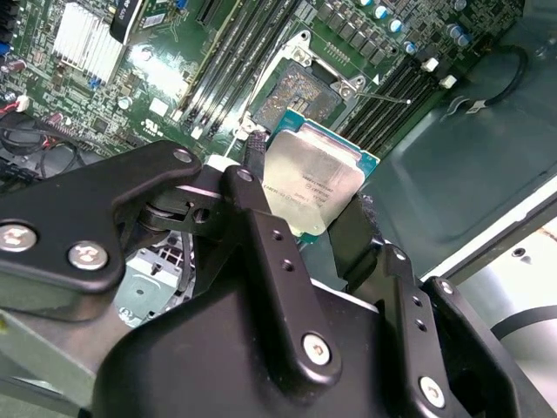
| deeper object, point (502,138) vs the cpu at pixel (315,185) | point (502,138) |
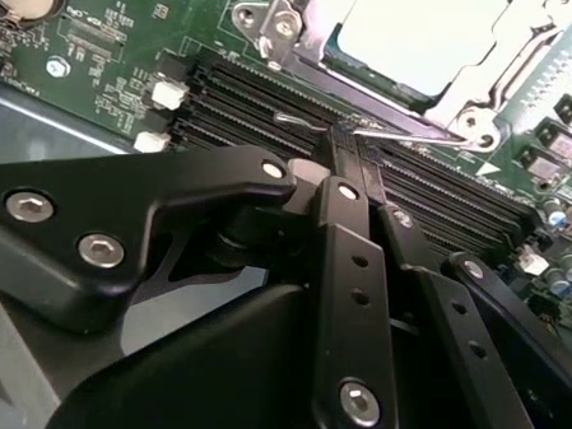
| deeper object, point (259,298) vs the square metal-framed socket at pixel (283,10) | square metal-framed socket at pixel (283,10) |
